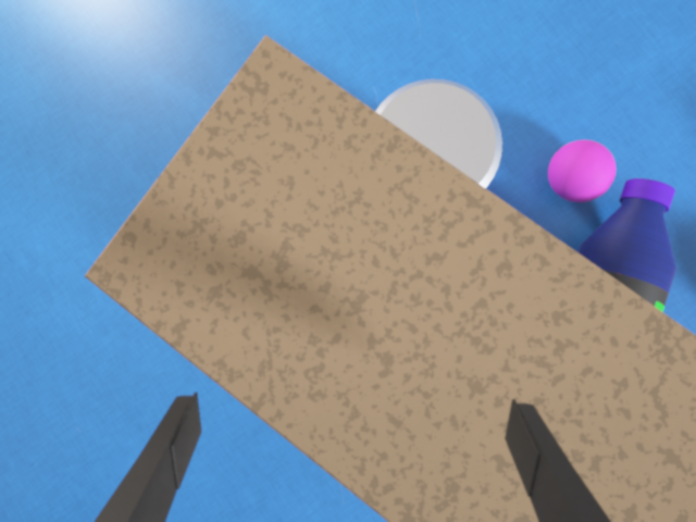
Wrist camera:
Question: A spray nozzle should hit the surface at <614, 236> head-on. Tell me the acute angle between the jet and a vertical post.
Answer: approx. 50 deg

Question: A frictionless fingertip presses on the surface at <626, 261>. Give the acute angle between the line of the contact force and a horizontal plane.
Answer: approx. 70 deg

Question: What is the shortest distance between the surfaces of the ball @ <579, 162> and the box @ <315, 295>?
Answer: approx. 9 cm

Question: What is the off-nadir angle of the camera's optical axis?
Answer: approx. 6 deg

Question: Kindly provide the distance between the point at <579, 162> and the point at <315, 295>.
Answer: approx. 27 cm

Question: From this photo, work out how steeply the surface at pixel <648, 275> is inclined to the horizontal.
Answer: approx. 8 deg

